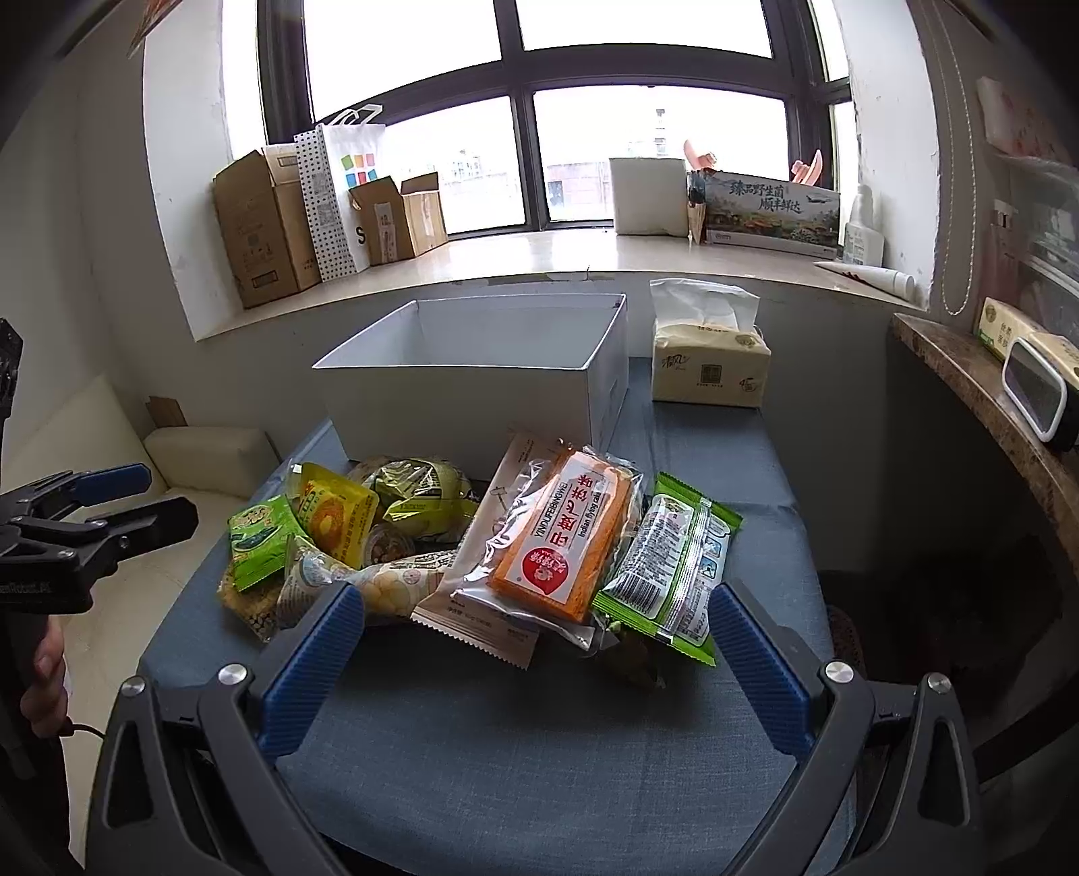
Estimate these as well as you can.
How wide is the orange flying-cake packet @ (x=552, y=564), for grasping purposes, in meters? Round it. 0.05 meters
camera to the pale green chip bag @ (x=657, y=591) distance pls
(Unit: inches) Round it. Approximately 9 inches.
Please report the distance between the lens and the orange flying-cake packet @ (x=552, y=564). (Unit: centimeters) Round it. The orange flying-cake packet @ (x=552, y=564) sits about 23 centimeters away.
